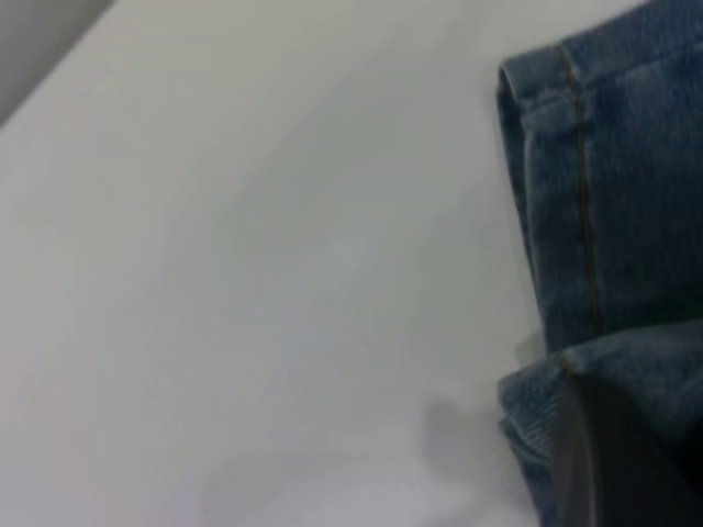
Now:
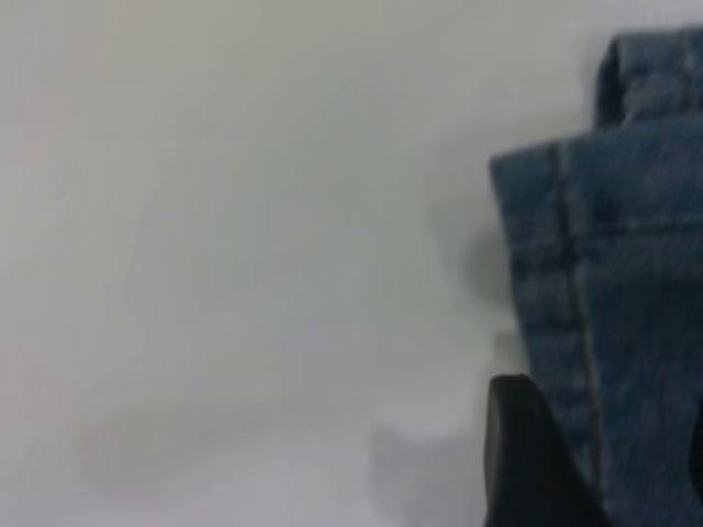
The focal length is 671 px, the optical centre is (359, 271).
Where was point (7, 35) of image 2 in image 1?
[24, 183]
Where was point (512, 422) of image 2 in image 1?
on the gripper
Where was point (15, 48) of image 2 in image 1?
[34, 193]
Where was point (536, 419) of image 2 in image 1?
on the gripper
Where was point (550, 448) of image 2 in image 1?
on the gripper
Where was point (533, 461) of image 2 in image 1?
on the gripper
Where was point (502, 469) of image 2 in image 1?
on the gripper
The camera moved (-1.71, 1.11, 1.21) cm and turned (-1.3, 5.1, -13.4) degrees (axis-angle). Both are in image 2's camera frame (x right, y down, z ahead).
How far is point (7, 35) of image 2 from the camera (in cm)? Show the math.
Match in image 1: (24, 183)
Lens distortion: small
With the camera's turn undone = (24, 183) rotated by (1.3, -5.1, 13.4) degrees = (-22, 76)
Disparity in y = 76 − 35 = 41 px
Pixels from centre = 76 − 271 = -195 px
Depth = (focal length × move down − pixels from centre × move ahead) ÷ disparity = (671 × 1.11 − (-195) × 1.21) ÷ 41 = (744.81 − (-235.95)) ÷ 41 = 980.76 ÷ 41 = 23.9 cm
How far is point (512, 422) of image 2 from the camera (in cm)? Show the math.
Match in image 1: it moves with the camera, so can't triangulate
Depth ≈ 10.7 cm
